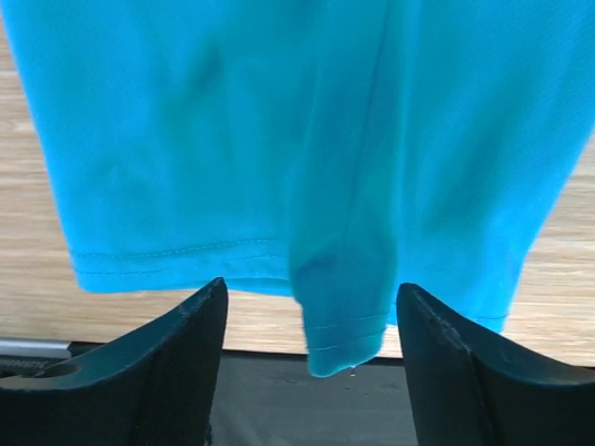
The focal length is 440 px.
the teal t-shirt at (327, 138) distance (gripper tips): 5.2 cm
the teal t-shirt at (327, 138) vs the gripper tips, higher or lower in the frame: higher
